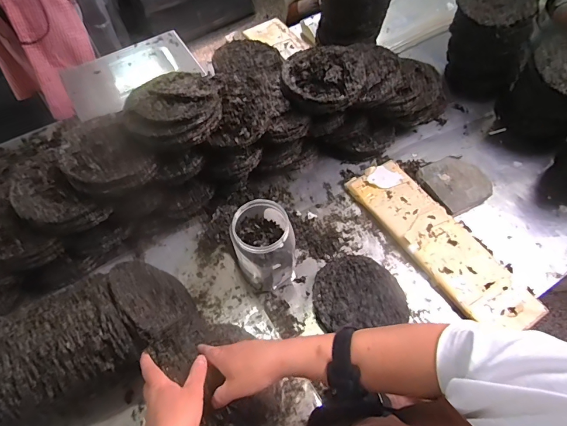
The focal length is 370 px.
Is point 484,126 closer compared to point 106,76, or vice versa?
point 106,76

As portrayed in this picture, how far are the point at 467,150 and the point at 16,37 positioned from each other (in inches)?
54.72

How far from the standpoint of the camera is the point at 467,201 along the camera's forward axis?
93.2 cm

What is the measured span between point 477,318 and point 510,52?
0.736 m

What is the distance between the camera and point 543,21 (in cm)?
117.2

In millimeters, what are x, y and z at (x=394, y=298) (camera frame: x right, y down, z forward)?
(244, 188, 806)

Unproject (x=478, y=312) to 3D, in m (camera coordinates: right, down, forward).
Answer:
(0.419, 0.213, 0.791)

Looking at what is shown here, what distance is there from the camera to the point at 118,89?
966mm

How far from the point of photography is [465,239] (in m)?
0.887

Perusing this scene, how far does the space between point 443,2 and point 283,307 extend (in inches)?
50.84

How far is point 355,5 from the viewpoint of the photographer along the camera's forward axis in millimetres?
1069

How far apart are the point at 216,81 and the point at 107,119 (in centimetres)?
25.7

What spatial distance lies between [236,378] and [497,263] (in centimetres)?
69.8

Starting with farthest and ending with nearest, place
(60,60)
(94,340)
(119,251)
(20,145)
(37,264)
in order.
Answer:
(60,60)
(20,145)
(119,251)
(37,264)
(94,340)

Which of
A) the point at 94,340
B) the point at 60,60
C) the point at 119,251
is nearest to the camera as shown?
the point at 94,340

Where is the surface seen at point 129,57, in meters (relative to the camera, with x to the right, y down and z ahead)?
(-0.418, -0.421, 0.999)

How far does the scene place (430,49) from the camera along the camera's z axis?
49.86 inches

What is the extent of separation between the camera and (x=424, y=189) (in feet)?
3.162

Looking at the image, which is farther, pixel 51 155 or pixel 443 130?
pixel 443 130

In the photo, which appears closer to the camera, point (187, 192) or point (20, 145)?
point (187, 192)

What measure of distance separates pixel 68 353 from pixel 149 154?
385 millimetres

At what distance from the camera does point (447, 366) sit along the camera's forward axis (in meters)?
0.352

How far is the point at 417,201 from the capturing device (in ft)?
3.097
